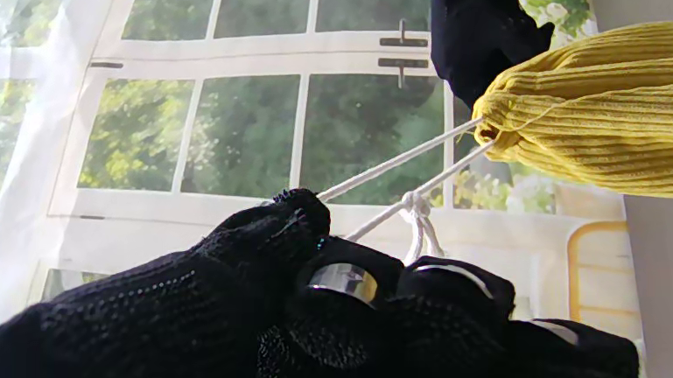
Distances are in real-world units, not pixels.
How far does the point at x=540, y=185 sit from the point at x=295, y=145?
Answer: About 32 centimetres.
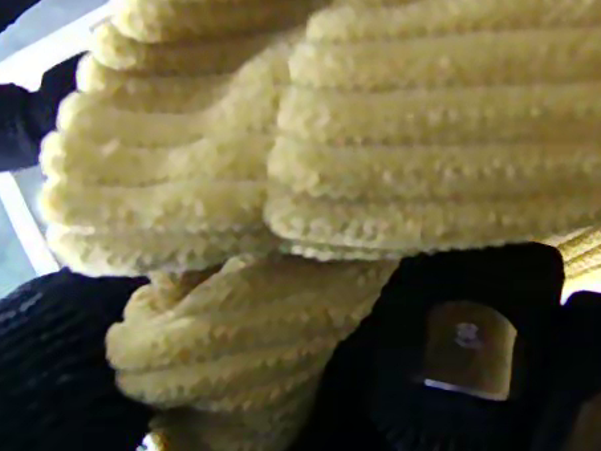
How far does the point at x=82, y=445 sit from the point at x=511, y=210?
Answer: About 6 centimetres.
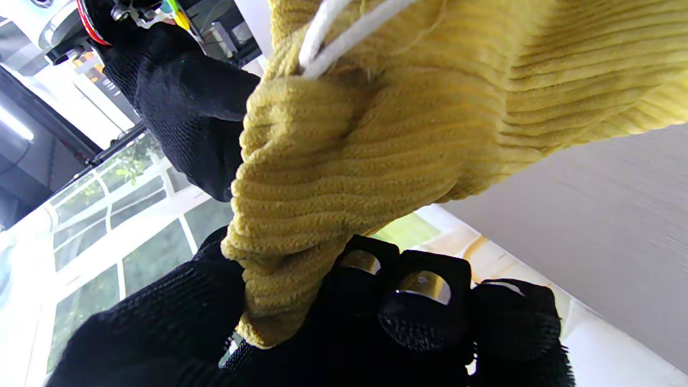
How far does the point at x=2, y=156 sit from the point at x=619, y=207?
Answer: About 486 centimetres.
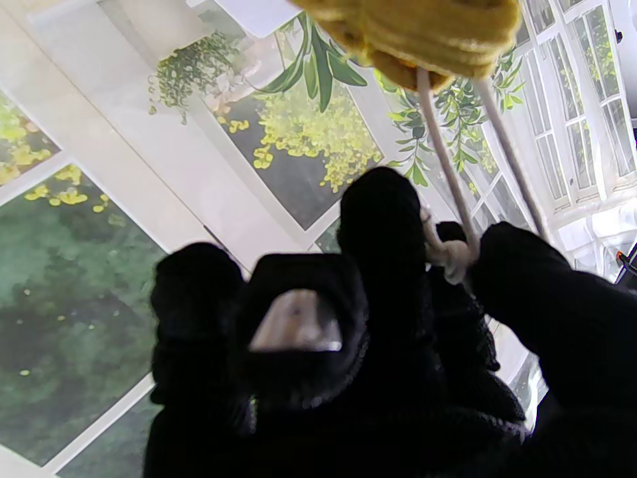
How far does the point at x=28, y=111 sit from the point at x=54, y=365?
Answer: About 23 centimetres.
